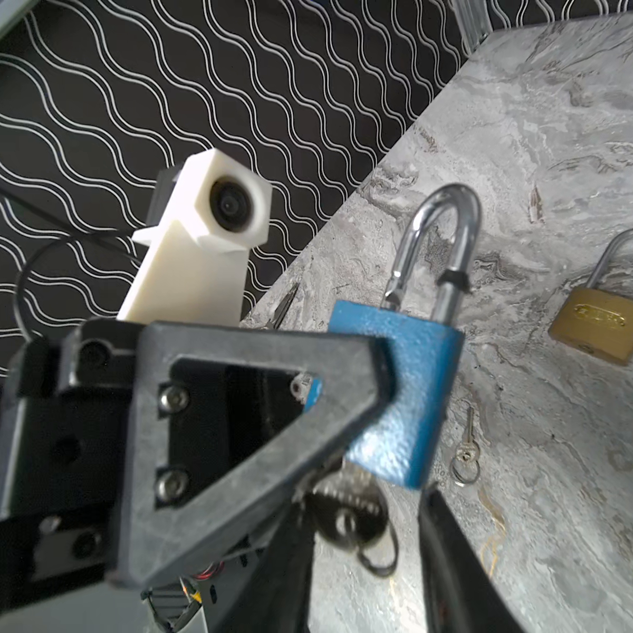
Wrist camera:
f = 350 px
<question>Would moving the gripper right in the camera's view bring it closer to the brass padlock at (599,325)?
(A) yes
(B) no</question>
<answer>(A) yes</answer>
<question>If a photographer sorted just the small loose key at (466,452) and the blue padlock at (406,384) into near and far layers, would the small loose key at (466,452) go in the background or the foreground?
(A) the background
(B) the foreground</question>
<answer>(A) the background</answer>
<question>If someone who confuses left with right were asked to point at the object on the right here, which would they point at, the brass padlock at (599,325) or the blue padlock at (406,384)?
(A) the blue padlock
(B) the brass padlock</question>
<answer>(A) the blue padlock</answer>
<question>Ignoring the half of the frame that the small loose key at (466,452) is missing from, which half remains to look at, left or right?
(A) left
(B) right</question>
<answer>(B) right</answer>
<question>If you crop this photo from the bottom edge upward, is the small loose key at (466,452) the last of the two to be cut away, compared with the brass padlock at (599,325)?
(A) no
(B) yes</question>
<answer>(A) no</answer>
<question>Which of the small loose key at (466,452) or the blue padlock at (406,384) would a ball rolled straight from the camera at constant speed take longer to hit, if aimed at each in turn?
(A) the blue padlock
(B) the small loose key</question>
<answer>(B) the small loose key</answer>
